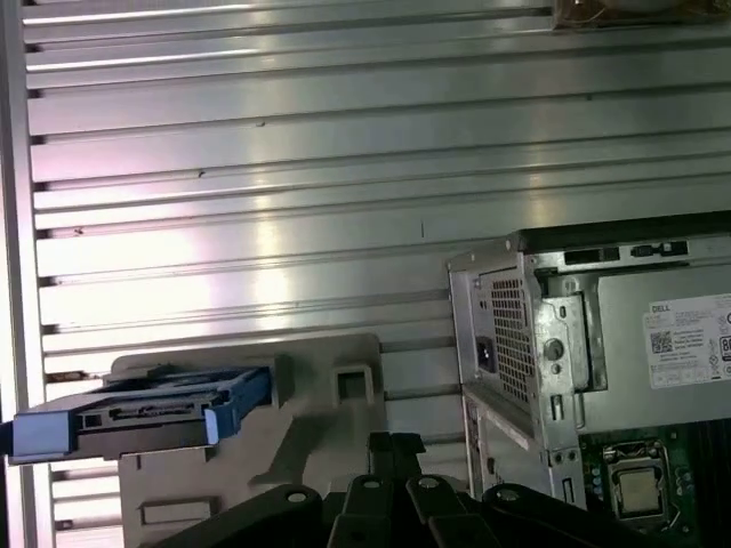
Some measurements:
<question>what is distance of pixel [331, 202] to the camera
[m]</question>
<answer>I'd estimate 0.380 meters.</answer>
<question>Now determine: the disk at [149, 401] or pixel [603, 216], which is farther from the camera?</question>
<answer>Pixel [603, 216] is more distant.</answer>
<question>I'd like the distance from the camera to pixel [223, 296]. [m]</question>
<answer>The camera is 0.376 meters from pixel [223, 296].</answer>
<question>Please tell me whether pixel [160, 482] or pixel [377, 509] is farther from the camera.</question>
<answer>Pixel [160, 482] is further away.</answer>
